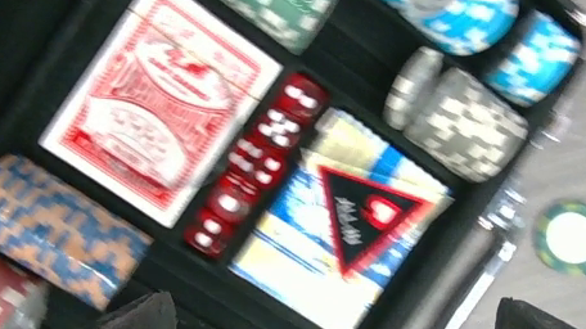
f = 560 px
What's the depth to the dice @ (303, 97)? Round it.

About 25 cm.

I'm aiming for the red-backed card deck @ (174, 82): left or right from here?

Left.

Should the TCP slide left or right to align with the dice @ (303, 97)?

Left.

Work out how far the red-backed card deck @ (174, 82) is from the camera's viewpoint. Round it.

About 24 cm.

